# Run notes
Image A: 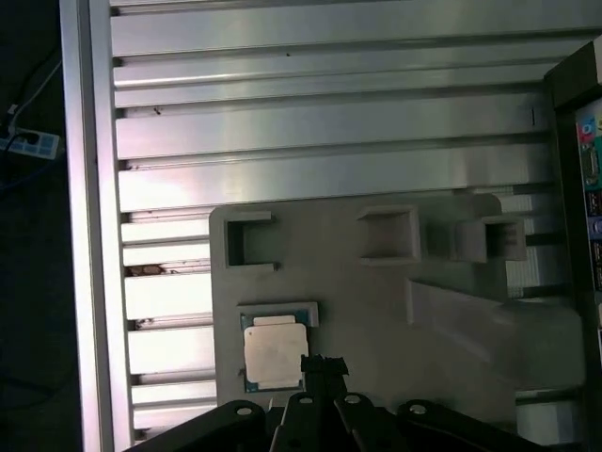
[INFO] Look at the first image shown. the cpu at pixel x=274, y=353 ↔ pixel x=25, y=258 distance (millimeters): 1124
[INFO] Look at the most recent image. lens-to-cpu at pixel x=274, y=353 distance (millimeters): 254
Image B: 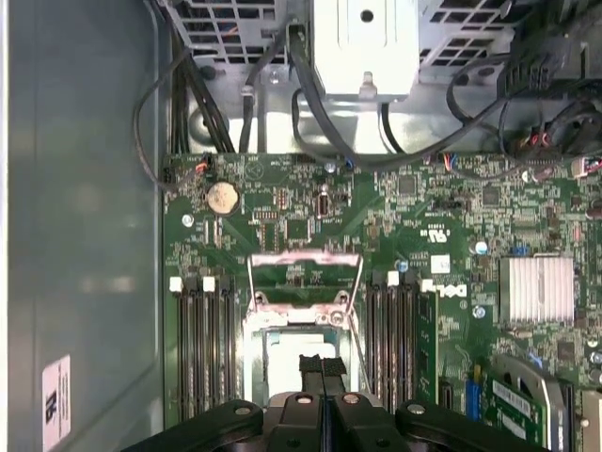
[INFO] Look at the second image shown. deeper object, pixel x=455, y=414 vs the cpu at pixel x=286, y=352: cpu at pixel x=286, y=352
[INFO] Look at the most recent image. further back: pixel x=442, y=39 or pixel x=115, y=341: pixel x=442, y=39
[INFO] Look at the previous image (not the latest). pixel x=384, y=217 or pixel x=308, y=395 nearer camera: pixel x=308, y=395
